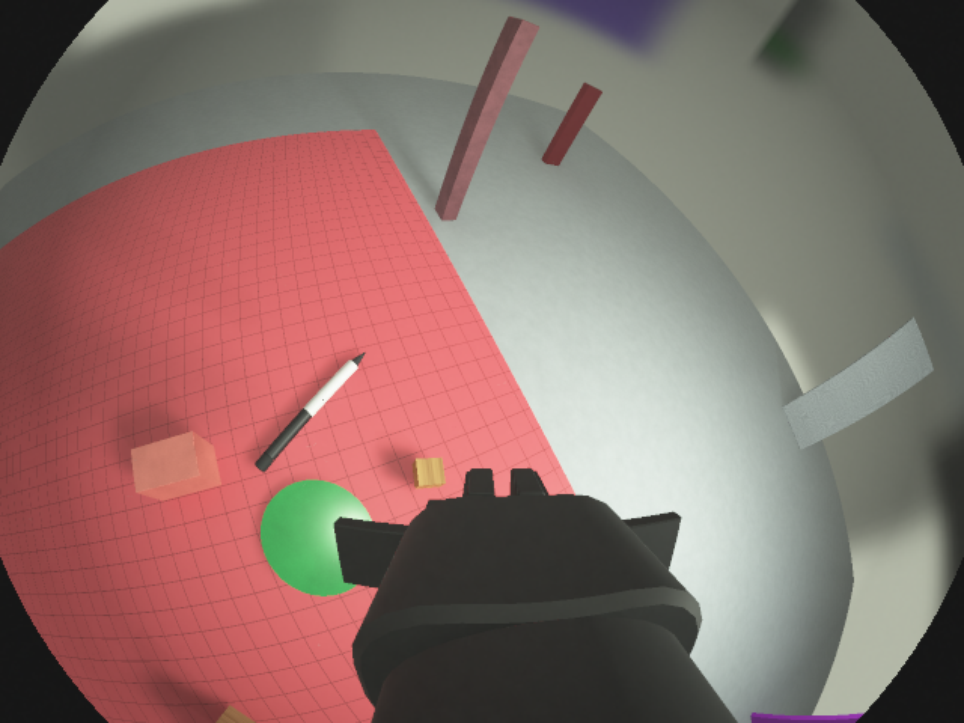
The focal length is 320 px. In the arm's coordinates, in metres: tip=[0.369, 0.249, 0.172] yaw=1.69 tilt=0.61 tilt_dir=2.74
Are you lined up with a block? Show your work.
Block: pixel (428, 473)
Going straight down, the gripper lands at: (442, 506)
Error right in the picture ≈ -0.017 m
Error up in the picture ≈ 0.023 m
Picture right, in the arm's axes = (cos(yaw), sin(yaw)) = (cos(1.69), sin(1.69)) = (-0.119, 0.993)
Picture up, in the arm's axes = (-sin(yaw), cos(yaw)) = (-0.993, -0.119)
Move = error right · picture right + error up · picture up = -0.017 · (-0.119, 0.993) + 0.023 · (-0.993, -0.119) = (-0.021, -0.020) m
Target = tip + move = (0.369, 0.249) + (-0.021, -0.020) = (0.348, 0.229) m
Distance to move = √((-0.021)² + (-0.020)²) = 0.029 m
Lined up (within 0.02 m)? 0.029 ≥ 0.02, so no
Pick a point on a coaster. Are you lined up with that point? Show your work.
Coaster: pixel (308, 535)
Going straight down, the gripper lands at: (442, 506)
Error right in the picture ≈ -0.106 m
Error up in the picture ≈ -0.039 m
Picture right, in the arm's axes = (cos(yaw), sin(yaw)) = (cos(1.69), sin(1.69)) = (-0.119, 0.993)
Picture up, in the arm's axes = (-sin(yaw), cos(yaw)) = (-0.993, -0.119)
Move = error right · picture right + error up · picture up = -0.106 · (-0.119, 0.993) + (-0.039) · (-0.993, -0.119) = (0.051, -0.101) m
Target = tip + move = (0.369, 0.249) + (0.051, -0.101) = (0.420, 0.148) m
Distance to move = √(0.051² + (-0.101)²) = 0.113 m
Lined up (within 0.02 m)? 0.113 ≥ 0.02, so no
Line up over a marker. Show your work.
Marker: pixel (306, 413)
Going straight down, the gripper lands at: (442, 506)
Error right in the picture ≈ -0.123 m
Error up in the picture ≈ 0.059 m
Picture right, in the arm's axes = (cos(yaw), sin(yaw)) = (cos(1.69), sin(1.69)) = (-0.119, 0.993)
Picture up, in the arm's axes = (-sin(yaw), cos(yaw)) = (-0.993, -0.119)
Move = error right · picture right + error up · picture up = -0.123 · (-0.119, 0.993) + 0.059 · (-0.993, -0.119) = (-0.044, -0.129) m
Target = tip + move = (0.369, 0.249) + (-0.044, -0.129) = (0.325, 0.120) m
Distance to move = √((-0.044)² + (-0.129)²) = 0.136 m
Lined up already (within 0.02 m)? 0.136 ≥ 0.02, so no
